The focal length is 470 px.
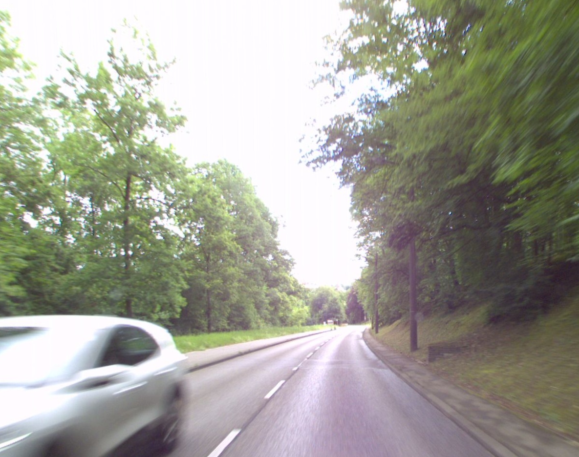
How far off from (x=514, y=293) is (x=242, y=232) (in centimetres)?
4741

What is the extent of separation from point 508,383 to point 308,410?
404 centimetres

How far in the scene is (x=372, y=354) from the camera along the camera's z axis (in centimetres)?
2260

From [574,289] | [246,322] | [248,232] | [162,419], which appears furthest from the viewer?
[246,322]

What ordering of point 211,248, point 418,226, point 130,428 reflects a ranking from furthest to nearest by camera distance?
point 211,248, point 418,226, point 130,428

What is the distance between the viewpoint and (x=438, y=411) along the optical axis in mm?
7669

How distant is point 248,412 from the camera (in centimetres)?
800

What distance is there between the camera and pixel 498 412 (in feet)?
22.1

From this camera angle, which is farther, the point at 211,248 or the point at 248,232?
the point at 248,232

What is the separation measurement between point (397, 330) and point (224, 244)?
705 inches

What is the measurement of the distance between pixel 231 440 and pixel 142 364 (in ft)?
6.71

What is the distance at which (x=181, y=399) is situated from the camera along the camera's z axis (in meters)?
5.97

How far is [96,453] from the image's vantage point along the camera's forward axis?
3780 mm

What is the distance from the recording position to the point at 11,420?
3.35m

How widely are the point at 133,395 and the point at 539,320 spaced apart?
35.3ft

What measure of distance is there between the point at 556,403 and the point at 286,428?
410cm

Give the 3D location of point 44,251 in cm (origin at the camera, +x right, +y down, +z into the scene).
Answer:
(-1514, 158, 3093)

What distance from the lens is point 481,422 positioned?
20.4 feet

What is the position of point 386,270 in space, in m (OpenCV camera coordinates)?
(6.35, 2.73, 30.62)

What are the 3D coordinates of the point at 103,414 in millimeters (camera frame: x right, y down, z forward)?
(-1575, 1544, 3905)

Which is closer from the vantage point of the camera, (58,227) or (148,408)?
(148,408)

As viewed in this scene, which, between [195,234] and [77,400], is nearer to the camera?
[77,400]

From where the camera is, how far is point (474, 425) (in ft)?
19.8
